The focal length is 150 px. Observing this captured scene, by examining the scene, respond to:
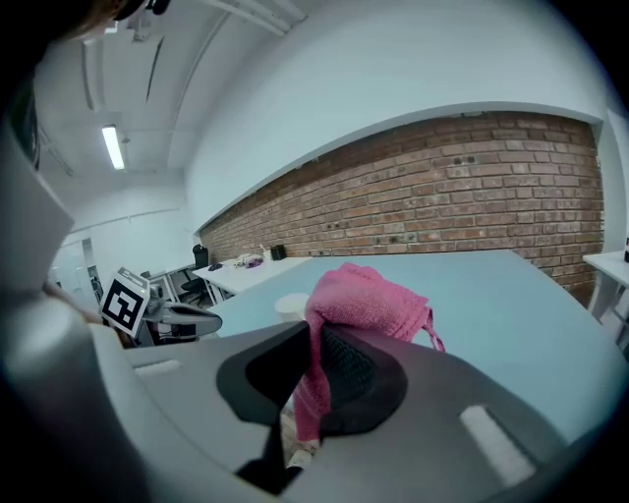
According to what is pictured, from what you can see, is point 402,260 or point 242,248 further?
point 242,248

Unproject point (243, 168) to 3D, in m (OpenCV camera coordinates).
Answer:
(-0.655, -0.715, 1.133)

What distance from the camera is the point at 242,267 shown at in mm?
1144

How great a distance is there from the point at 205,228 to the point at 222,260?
0.92 metres

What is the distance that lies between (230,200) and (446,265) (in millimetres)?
1774

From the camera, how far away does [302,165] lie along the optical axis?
92.4 centimetres

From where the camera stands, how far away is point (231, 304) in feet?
1.68

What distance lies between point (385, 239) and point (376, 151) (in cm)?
45.2

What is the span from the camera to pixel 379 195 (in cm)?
70.5

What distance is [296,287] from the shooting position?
0.58m

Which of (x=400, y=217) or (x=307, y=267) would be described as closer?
(x=400, y=217)

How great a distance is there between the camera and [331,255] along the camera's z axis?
0.97 meters

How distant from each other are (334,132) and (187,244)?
3.93 meters

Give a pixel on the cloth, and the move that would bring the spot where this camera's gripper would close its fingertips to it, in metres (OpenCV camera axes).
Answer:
(356,301), offset (0.031, -0.020, -0.015)

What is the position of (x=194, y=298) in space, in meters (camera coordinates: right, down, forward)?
(-2.501, 0.965, 2.434)

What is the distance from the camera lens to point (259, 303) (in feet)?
1.62

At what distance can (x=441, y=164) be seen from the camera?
0.49 m

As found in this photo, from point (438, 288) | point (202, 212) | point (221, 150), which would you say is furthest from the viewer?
point (202, 212)
